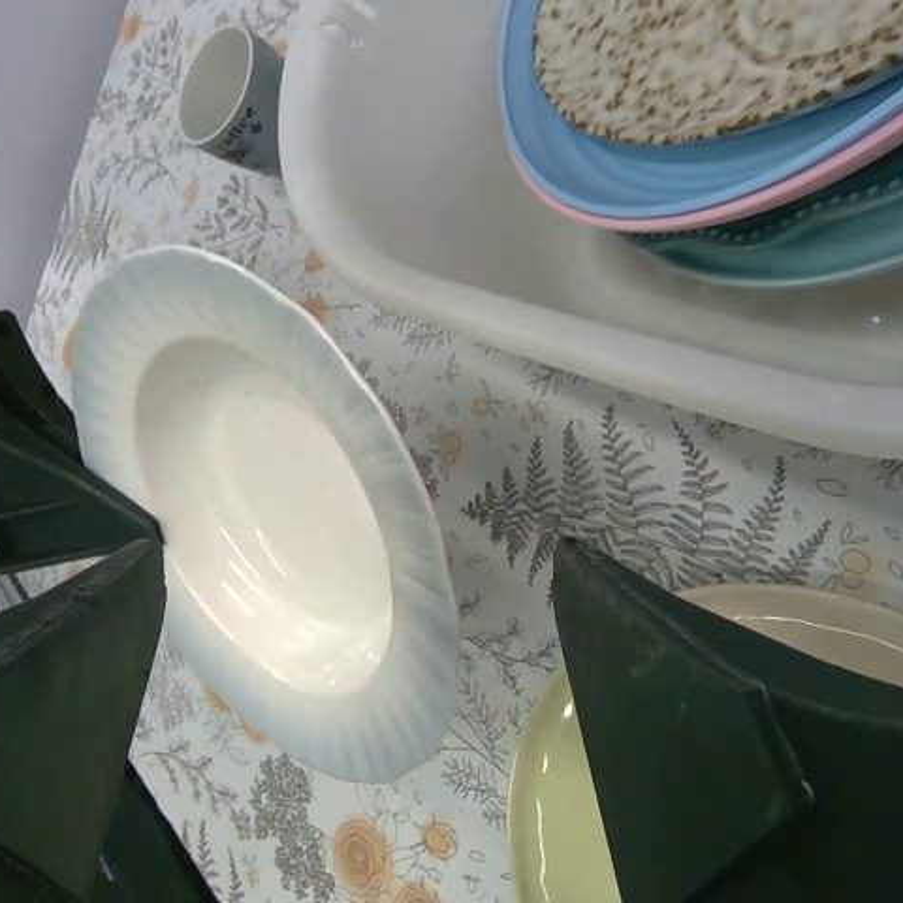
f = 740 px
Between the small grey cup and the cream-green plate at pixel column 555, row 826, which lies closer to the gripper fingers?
The cream-green plate

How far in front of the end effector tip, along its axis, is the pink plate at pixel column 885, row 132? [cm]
Approximately 8.9 cm

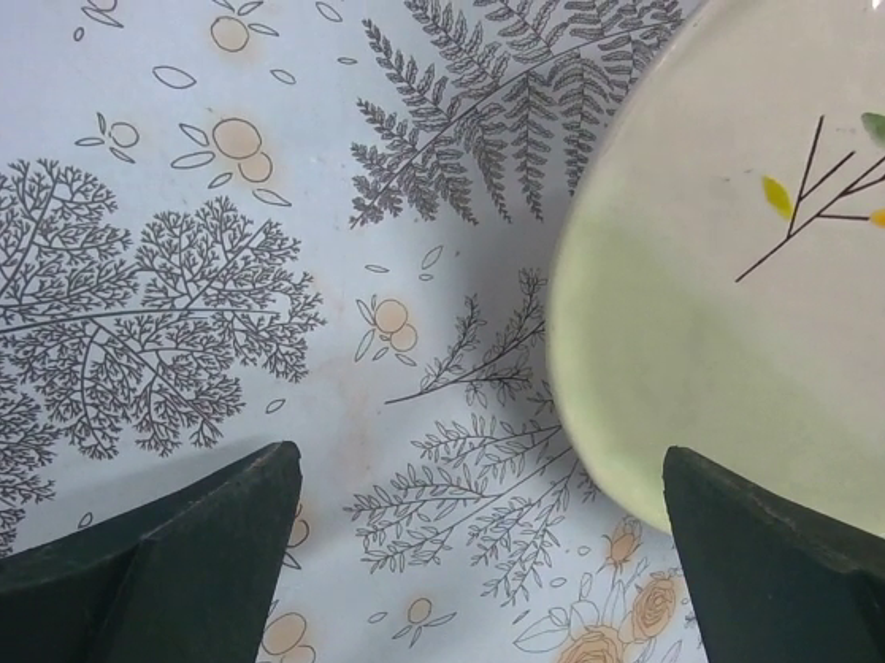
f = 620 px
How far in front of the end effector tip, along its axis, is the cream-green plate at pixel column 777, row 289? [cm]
Approximately 4.4 cm

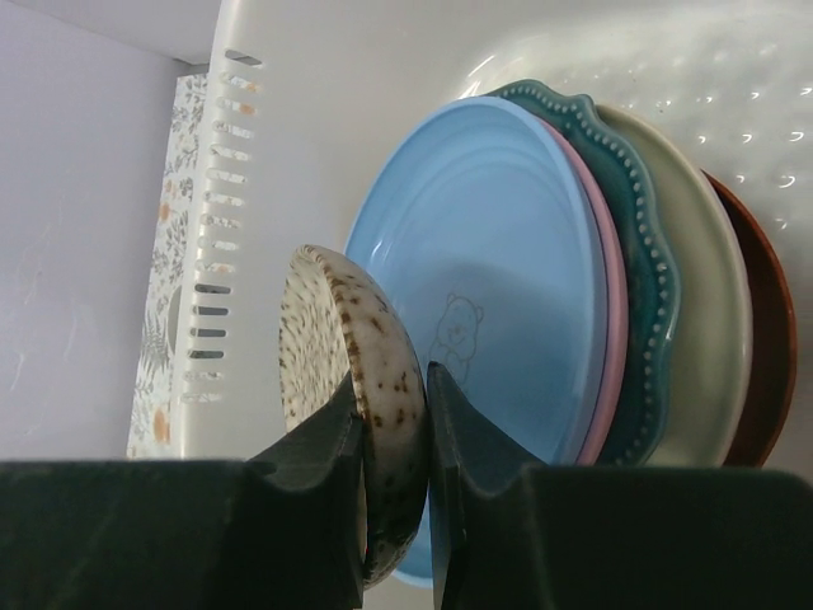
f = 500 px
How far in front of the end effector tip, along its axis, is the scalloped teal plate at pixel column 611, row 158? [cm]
Approximately 6.3 cm

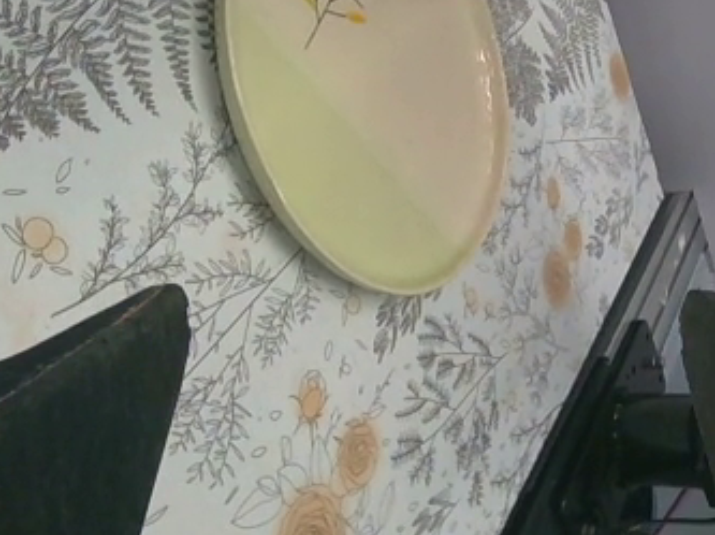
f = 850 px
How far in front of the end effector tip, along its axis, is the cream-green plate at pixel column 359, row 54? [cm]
Approximately 21.6 cm

